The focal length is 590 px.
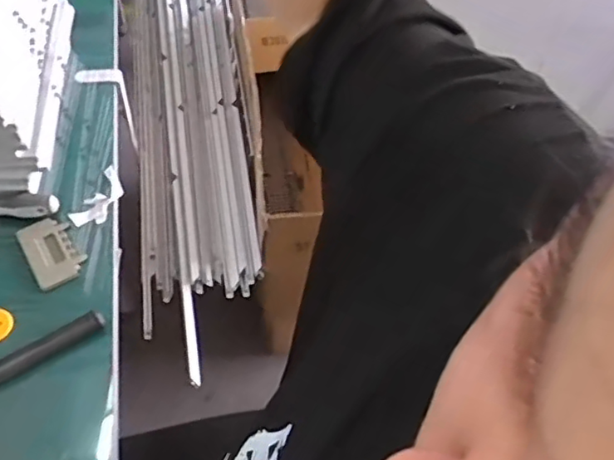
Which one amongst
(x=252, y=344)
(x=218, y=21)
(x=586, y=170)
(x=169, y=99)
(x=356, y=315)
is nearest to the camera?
(x=586, y=170)

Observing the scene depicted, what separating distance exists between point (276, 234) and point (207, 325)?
0.60 metres

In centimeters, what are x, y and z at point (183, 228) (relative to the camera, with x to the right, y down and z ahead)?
(-18.8, -0.2, 88.2)

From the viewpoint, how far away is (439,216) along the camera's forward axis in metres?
0.36

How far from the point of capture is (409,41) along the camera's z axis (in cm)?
34.2

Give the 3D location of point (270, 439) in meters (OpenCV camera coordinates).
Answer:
(-0.020, 0.115, 0.321)

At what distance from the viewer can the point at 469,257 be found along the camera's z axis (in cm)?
37.4

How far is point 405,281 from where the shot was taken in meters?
0.40

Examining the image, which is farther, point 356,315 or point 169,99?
point 169,99

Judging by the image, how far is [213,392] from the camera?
4.462ft

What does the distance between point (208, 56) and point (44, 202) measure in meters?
0.53

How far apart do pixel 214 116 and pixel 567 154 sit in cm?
79.6

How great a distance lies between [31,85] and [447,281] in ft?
1.76

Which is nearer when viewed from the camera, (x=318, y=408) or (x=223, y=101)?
(x=318, y=408)

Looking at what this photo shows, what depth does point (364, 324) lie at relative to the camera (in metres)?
0.42

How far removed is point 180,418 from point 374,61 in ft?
3.92

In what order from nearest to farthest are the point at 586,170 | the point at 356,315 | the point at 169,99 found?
the point at 586,170, the point at 356,315, the point at 169,99

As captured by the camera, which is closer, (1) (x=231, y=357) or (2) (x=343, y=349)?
(2) (x=343, y=349)

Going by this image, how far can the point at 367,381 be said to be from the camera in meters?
0.43

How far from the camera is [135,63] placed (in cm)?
107.1

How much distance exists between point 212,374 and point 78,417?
34.0 centimetres

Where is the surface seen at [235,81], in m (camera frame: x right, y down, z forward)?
(-0.127, -0.263, 1.040)

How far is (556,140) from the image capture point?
0.28 meters
